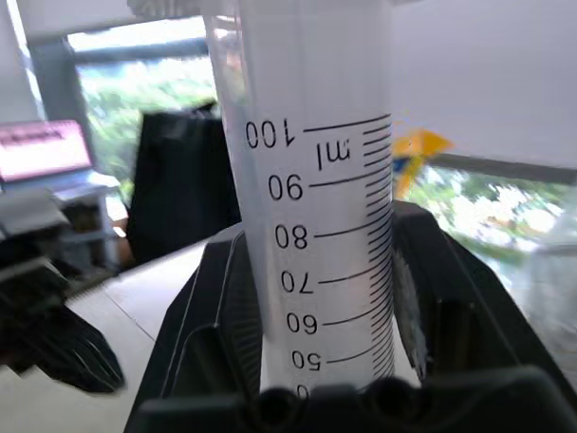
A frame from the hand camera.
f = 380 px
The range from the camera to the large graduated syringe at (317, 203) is 0.07 m.
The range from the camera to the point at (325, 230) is 0.07 m.
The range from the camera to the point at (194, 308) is 0.06 m.
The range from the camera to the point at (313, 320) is 0.08 m.
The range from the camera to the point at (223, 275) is 0.07 m.
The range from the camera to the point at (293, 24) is 0.06 m.
